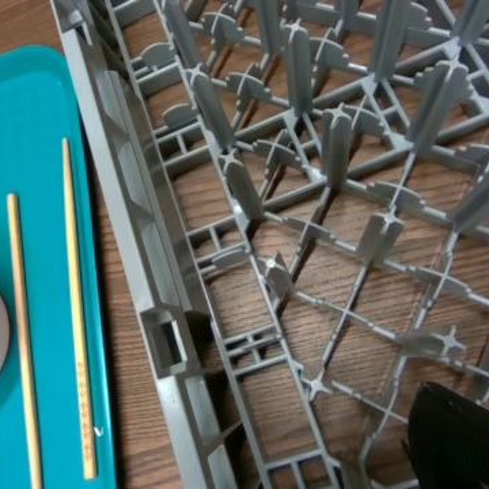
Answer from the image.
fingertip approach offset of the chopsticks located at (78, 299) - 186 mm
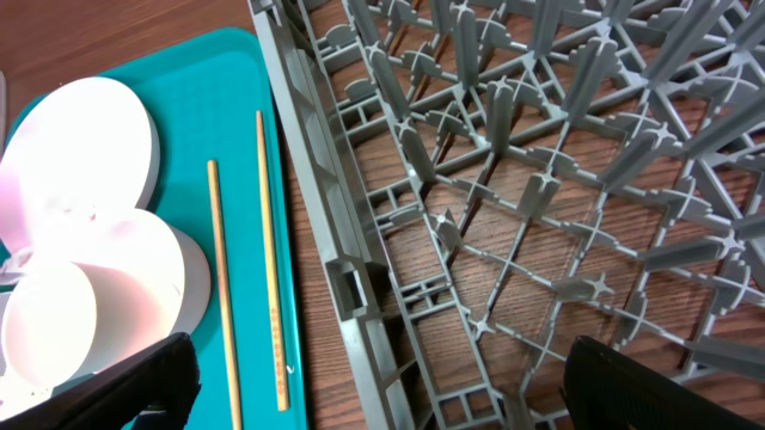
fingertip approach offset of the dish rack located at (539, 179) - 99 mm
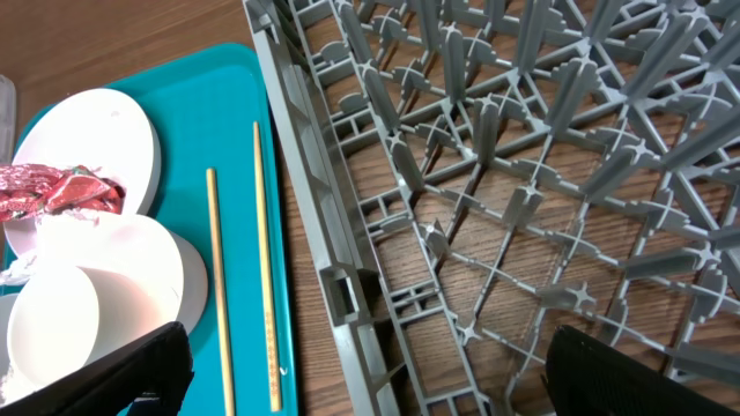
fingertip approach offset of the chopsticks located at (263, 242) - 194 mm
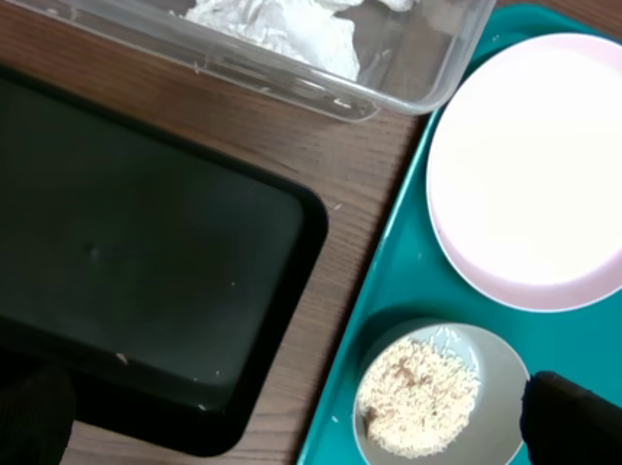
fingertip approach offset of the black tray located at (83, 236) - 203 mm
